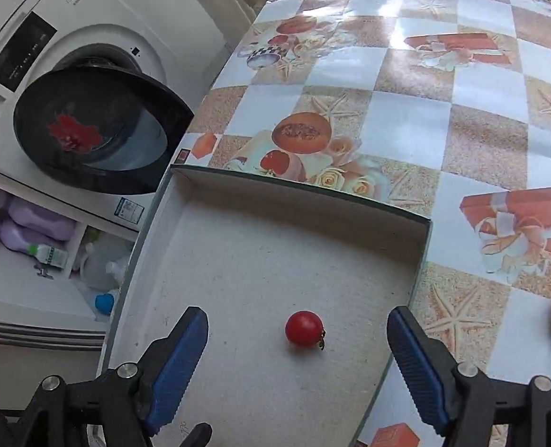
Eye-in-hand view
- Does the spot at (195,65) appear closer to the camera than the spot at (342,210) in this picture?
- No.
- distance camera the spot at (187,246)
No need to be exact.
- 24 cm.
- the camera and the spot at (108,199) less than 200 cm apart?
- Yes.
- how much farther is the spot at (437,151) compared to the spot at (405,411)
No need to be exact.
- 4 cm.
